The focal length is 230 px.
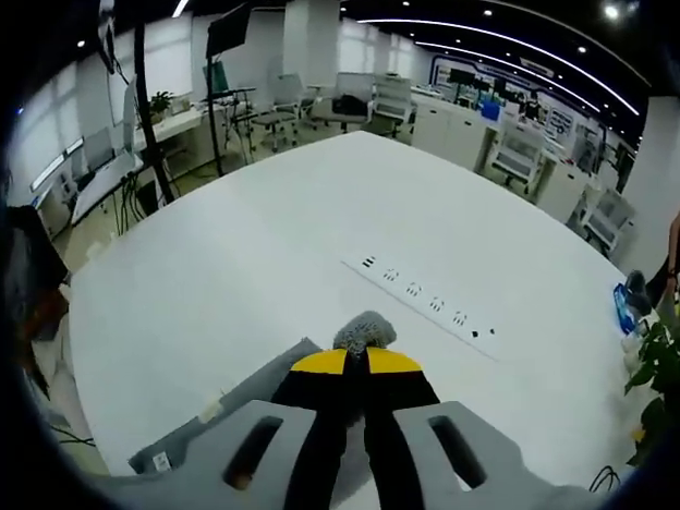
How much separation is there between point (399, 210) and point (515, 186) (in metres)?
2.449

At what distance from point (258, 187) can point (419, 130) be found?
7.625ft

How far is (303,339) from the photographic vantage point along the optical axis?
27.8 cm

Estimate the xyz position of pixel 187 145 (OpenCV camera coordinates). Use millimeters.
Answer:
(-1915, -1333, 2181)

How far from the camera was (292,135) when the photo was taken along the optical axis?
2.872m

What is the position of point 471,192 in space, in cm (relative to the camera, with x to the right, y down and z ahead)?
(37.5, -17.8, 56.9)

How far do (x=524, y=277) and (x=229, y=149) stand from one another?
10.470ft

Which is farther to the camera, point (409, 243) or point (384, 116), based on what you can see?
point (384, 116)

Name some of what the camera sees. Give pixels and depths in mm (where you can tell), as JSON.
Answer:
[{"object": "small white tag", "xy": [159, 461]}, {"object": "grey towel", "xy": [223, 411], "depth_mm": 200}]

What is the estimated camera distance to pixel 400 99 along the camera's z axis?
6.790 ft

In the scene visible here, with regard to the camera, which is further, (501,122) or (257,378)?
(501,122)

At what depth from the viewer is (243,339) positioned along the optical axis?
0.887ft

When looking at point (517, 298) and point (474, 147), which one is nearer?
point (517, 298)

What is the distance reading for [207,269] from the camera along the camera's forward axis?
1.136 feet

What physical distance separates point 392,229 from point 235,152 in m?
2.792

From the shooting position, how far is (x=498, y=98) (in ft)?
10.869

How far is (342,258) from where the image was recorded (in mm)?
377

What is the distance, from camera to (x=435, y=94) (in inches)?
145.47
